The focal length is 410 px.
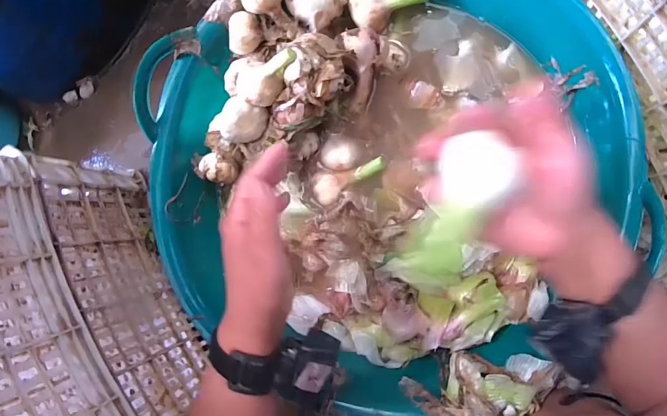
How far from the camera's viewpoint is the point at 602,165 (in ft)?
1.25

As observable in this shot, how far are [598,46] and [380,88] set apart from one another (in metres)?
0.26

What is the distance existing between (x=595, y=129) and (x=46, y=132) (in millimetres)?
1002

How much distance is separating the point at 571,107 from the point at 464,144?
30.1 cm

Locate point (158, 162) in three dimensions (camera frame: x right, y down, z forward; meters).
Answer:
(-0.211, -0.049, 0.460)

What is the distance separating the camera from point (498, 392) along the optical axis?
13.91 inches

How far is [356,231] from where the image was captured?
0.48 metres

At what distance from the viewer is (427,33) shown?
468mm

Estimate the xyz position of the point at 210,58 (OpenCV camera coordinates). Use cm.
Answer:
(-15.4, -17.9, 46.3)

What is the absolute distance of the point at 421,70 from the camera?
1.540ft

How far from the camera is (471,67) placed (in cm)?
46.1

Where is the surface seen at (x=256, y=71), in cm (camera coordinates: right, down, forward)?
(-8.2, -14.0, 40.4)

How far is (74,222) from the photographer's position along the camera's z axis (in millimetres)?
486

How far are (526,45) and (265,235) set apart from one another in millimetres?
389

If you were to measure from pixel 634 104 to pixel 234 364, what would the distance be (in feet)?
1.48

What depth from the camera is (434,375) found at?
1.439ft

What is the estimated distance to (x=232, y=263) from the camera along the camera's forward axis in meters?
0.28
